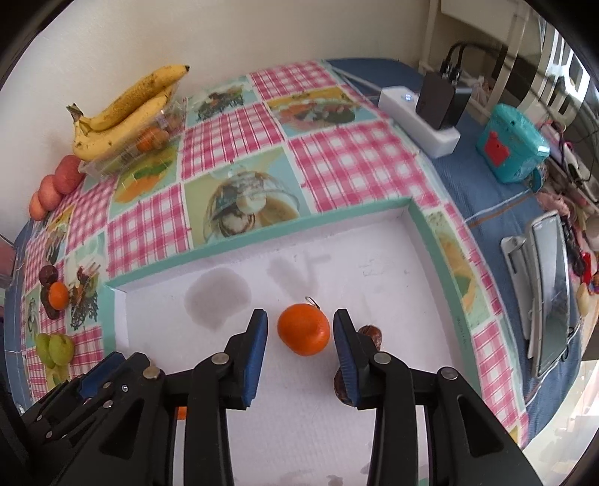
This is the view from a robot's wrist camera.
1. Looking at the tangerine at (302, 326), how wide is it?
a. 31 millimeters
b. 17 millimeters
a
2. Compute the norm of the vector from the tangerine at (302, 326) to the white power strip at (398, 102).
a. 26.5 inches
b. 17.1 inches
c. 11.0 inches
c
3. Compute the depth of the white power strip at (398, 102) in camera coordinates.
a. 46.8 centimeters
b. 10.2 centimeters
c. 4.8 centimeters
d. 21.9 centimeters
d
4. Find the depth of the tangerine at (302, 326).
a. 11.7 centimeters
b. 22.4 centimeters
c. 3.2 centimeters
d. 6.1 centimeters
a
